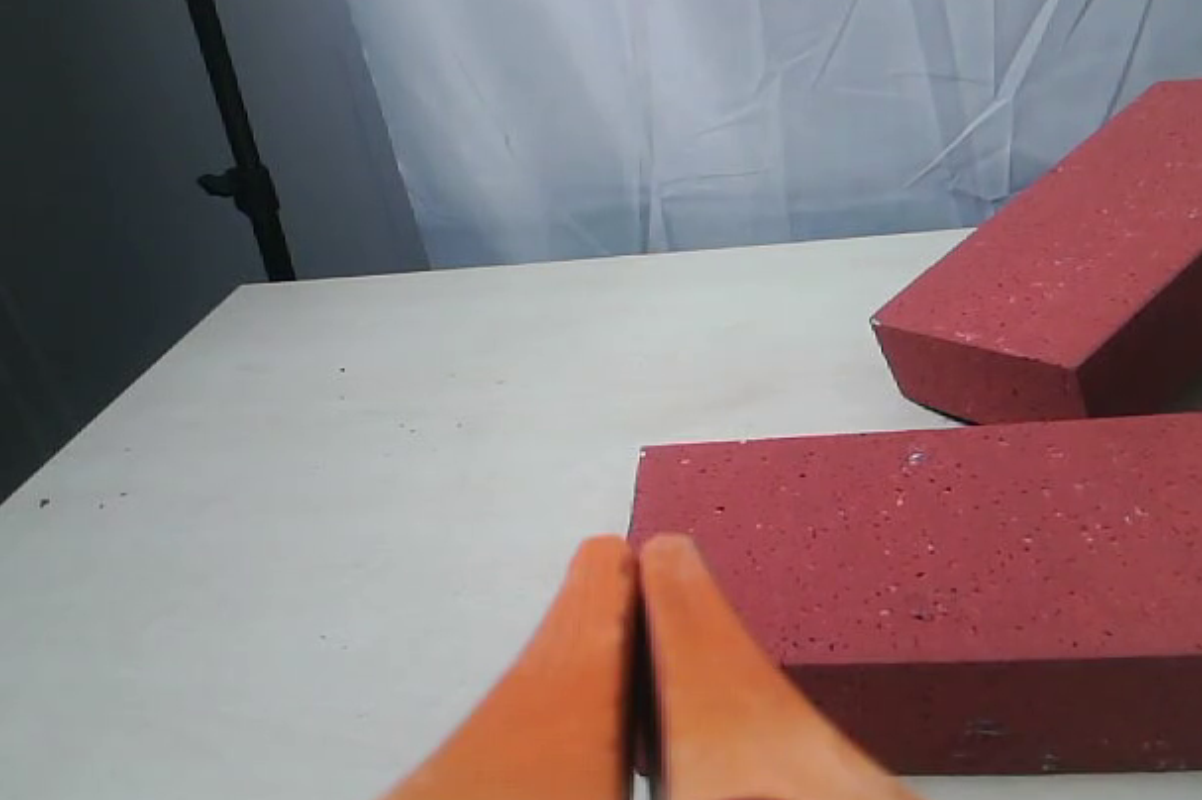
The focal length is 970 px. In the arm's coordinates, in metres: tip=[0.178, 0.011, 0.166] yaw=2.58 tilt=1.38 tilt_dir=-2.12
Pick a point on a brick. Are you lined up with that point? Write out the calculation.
Brick: at (1086, 303)
Spot straight below the gripper: below the image
Gap right in the image: about 0.181 m
Gap up in the image: about 0.277 m
Image right, in the arm's axes = (cos(yaw), sin(yaw)) = (cos(2.58), sin(2.58)) = (-0.846, 0.533)
Image up, in the arm's axes = (-sin(yaw), cos(yaw)) = (-0.533, -0.846)
Move = gap right * image right + gap up * image up = 0.181 * (-0.846, 0.533) + 0.277 * (-0.533, -0.846) = (-0.301, -0.138) m
New position = tip + move = (0.178, 0.011) + (-0.301, -0.138) = (-0.123, -0.127) m
Distance to move = sqrt((-0.301)^2 + (-0.138)^2) = 0.331 m
Lined up (within 0.02 m)? 0.331 >= 0.02, so no
